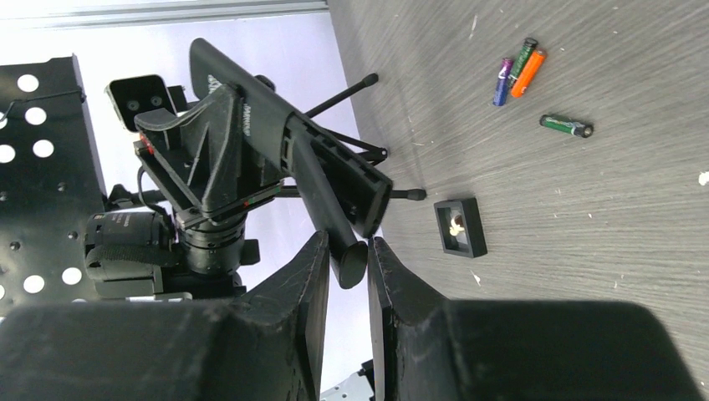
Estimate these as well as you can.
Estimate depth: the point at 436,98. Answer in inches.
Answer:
About 18.0 in from the camera.
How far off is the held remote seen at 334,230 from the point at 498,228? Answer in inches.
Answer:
Looks like 12.0 in.
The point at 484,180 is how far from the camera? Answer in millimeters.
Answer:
Around 403 mm.
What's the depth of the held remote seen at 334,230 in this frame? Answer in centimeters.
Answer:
The camera is 14.2 cm from the held remote seen at 334,230.
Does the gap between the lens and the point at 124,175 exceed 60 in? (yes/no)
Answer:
No
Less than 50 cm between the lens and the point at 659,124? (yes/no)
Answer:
Yes
